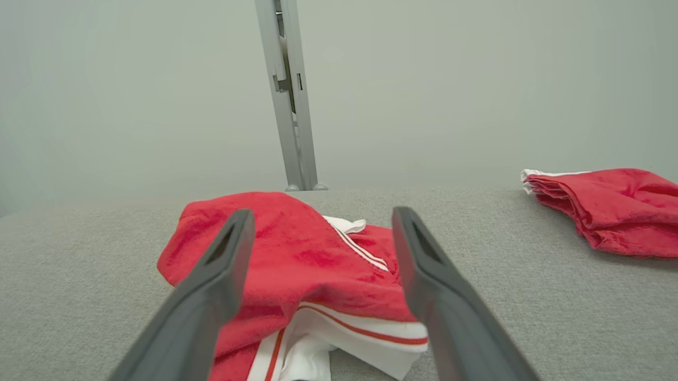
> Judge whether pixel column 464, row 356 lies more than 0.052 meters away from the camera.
yes
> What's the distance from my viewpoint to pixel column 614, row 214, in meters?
About 0.328 meters from the camera.
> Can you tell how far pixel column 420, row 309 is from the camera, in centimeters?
Estimated at 8.7 centimeters.
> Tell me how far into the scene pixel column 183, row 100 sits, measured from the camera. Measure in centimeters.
It's about 79.9 centimeters away.
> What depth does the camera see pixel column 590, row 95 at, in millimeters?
Close to 720 millimeters.
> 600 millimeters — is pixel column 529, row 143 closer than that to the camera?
no
